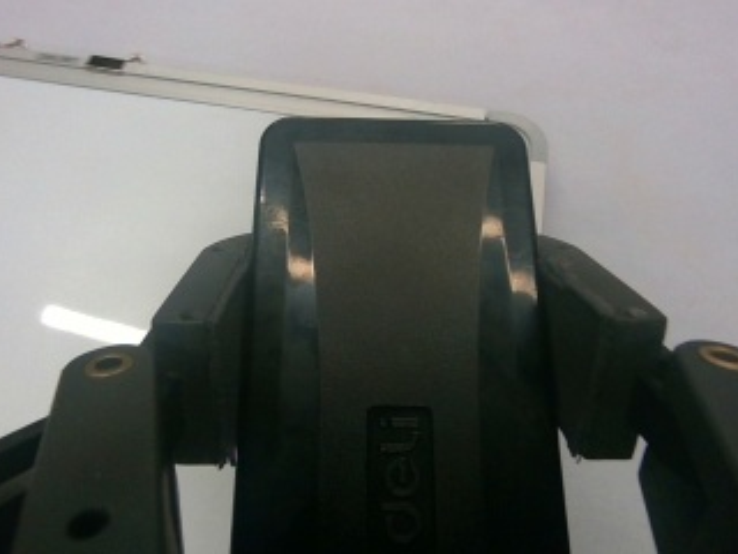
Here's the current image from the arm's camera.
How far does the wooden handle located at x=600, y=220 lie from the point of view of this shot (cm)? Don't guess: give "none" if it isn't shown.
none
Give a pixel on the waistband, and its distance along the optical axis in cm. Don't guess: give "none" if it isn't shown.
none
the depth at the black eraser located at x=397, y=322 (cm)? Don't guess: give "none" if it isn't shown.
7.9 cm
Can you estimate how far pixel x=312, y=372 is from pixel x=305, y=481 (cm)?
1.5 cm
